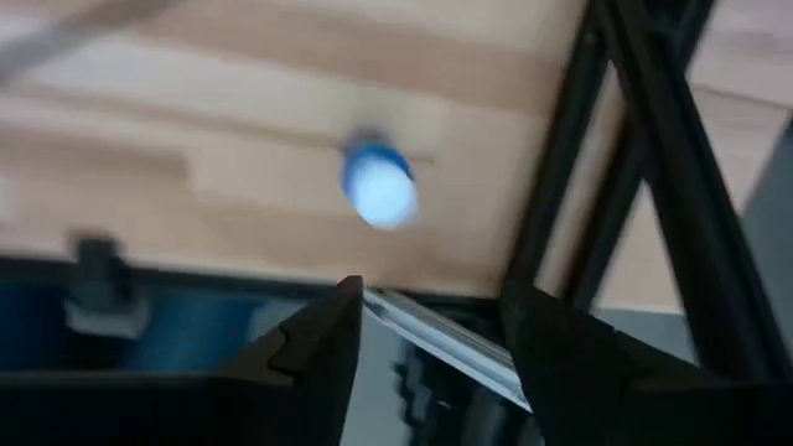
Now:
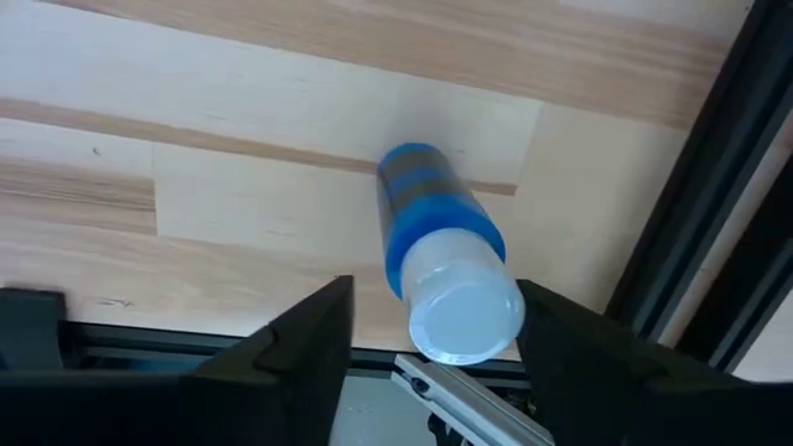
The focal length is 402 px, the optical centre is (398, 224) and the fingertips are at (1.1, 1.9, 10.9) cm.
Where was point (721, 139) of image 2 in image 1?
[564, 123]
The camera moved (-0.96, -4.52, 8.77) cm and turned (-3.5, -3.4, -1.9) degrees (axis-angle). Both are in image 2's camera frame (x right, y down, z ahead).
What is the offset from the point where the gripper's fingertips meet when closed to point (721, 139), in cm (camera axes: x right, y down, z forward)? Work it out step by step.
Match in image 1: (564, 123)
Lens distortion: small
Without the rotation = (564, 123) rotated by (3.5, 3.4, 1.9) degrees = (600, 100)
Parallax in x = 600 − 721 = -121 px
Pixels from centre = 600 − 398 = 202 px
Depth = (focal length × move right − pixels from centre × move ahead) ÷ parallax = (402 × (-0.96) − 202 × 8.77) ÷ (-121) = (-385.92 − 1771.54) ÷ (-121) = -2157.46 ÷ (-121) = 17.8 cm
Right of the camera ≈ 14.5 cm
Down from the camera ≈ -3.9 cm
From the fingertips = (right, down, depth) − fingertips = (14.5, -3.9, 17.8) − (1.1, 1.9, 10.9) = (13.4, -5.8, 6.9) cm
Would closing now pinch that exact spot? no
